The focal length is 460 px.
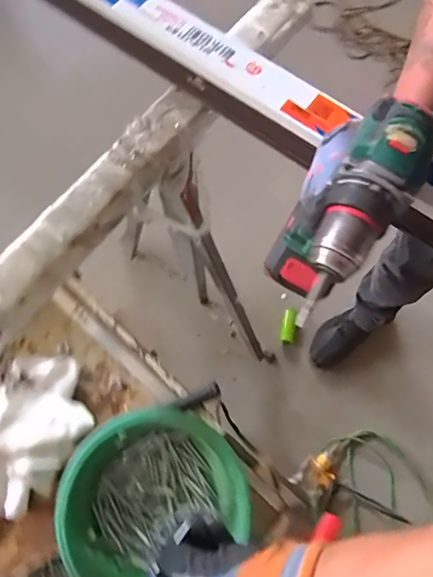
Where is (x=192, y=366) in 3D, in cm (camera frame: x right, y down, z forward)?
(-6.2, 20.0, 120.8)

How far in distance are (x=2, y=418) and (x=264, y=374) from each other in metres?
0.78

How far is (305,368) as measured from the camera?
1.27 meters

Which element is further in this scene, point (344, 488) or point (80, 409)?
point (344, 488)

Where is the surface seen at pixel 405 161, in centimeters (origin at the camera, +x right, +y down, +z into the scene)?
(12.5, -8.4, 29.7)

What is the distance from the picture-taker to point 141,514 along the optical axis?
0.62m

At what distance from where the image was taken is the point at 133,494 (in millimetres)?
613

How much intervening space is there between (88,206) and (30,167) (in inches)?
55.47

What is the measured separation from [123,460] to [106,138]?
1.56 metres

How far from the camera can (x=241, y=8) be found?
2.01 m

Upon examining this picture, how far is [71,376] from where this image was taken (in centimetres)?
66.4

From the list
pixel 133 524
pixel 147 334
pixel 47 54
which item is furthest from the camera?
pixel 47 54

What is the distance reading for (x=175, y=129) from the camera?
53.6 centimetres

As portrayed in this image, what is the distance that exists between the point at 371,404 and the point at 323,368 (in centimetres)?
15.7

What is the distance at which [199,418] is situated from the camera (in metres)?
0.63

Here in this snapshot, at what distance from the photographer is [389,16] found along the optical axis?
172.3 centimetres

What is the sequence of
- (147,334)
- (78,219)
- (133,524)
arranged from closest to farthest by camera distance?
(78,219), (133,524), (147,334)

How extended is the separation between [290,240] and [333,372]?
89.9 centimetres

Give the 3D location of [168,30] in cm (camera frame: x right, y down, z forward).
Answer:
(-5.3, -28.4, 49.9)

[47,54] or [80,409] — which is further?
[47,54]

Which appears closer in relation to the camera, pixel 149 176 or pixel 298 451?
pixel 149 176

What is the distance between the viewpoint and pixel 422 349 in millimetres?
1270

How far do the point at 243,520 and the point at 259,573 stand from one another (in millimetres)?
197
